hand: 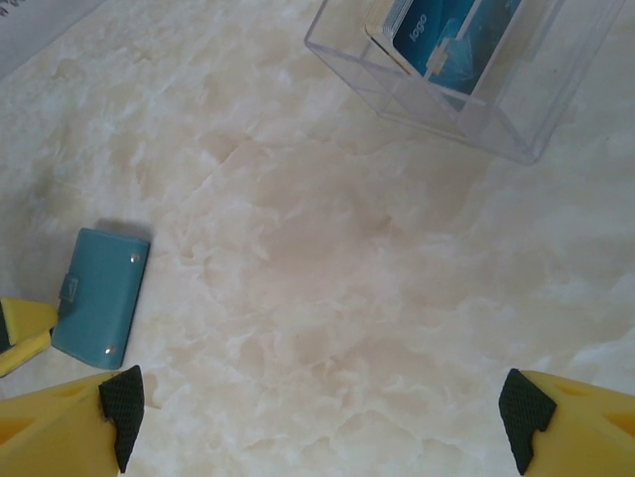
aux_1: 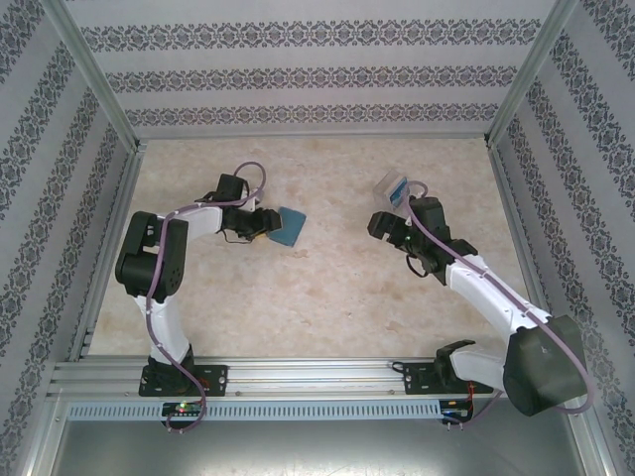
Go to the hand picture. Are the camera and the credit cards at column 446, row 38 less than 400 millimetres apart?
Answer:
yes
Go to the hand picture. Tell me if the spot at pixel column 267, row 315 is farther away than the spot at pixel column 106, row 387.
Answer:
yes
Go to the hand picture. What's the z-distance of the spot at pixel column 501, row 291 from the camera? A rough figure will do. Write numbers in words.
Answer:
one hundred ninety millimetres
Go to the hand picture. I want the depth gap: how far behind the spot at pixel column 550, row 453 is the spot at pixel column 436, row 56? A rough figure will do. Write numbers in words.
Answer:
one hundred three millimetres
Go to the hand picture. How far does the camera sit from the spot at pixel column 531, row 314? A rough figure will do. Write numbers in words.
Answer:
one hundred eighty-two millimetres
